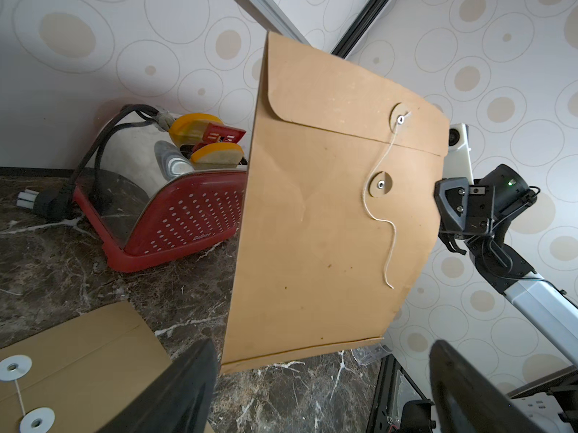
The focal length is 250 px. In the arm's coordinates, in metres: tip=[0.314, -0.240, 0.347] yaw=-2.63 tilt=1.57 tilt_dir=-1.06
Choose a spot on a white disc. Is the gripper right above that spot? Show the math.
White disc: pixel (37, 418)
Spot straight below the gripper: below the picture
Offset right in the picture: about -0.093 m
Offset up in the picture: about 0.071 m
Picture right, in the arm's axes = (cos(yaw), sin(yaw)) = (cos(-2.63), sin(-2.63)) = (-0.872, -0.490)
Picture up, in the arm's axes = (-sin(yaw), cos(yaw)) = (0.490, -0.872)
Move = offset right * picture right + offset up * picture up = -0.093 * (-0.872, -0.490) + 0.071 * (0.490, -0.872) = (0.116, -0.016) m
New position = tip + move = (0.314, -0.240) + (0.116, -0.016) = (0.430, -0.256) m
Distance to move = sqrt(0.116^2 + (-0.016)^2) = 0.117 m
Lined up (within 0.02 m)? 0.117 >= 0.02, so no
